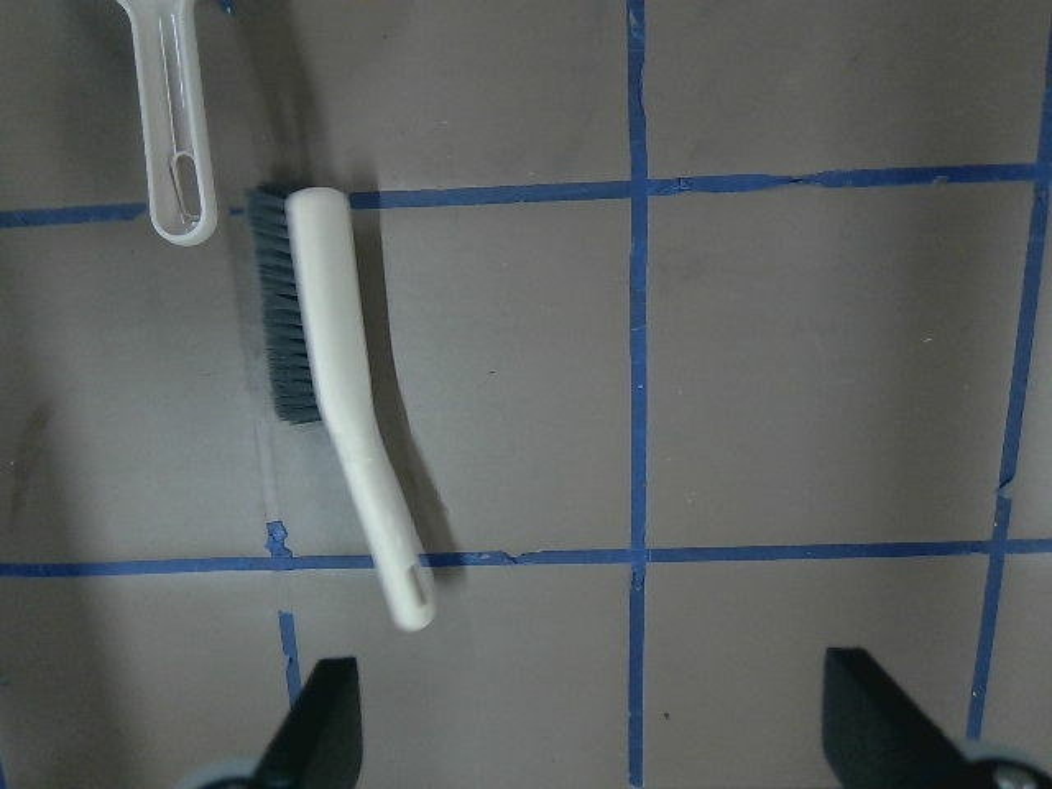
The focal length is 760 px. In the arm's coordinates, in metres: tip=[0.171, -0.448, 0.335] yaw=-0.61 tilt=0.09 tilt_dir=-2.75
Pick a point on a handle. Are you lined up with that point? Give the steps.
Handle: pixel (181, 184)
Where the gripper would land: (573, 398)
Error right in the image ≈ -0.230 m
Error up in the image ≈ 0.134 m
Image right, in the arm's axes = (cos(yaw), sin(yaw)) = (cos(-0.61), sin(-0.61)) = (0.820, -0.573)
Image up, in the arm's axes = (-sin(yaw), cos(yaw)) = (0.573, 0.820)
Move = error right × image right + error up × image up = -0.230 × (0.820, -0.573) + 0.134 × (0.573, 0.820) = (-0.112, 0.242) m
Goal = tip + move = (0.171, -0.448) + (-0.112, 0.242) = (0.059, -0.206) m
Length of the move = √((-0.112)² + 0.242²) = 0.267 m
Lined up (within 0.02 m)? 0.267 ≥ 0.02, so no
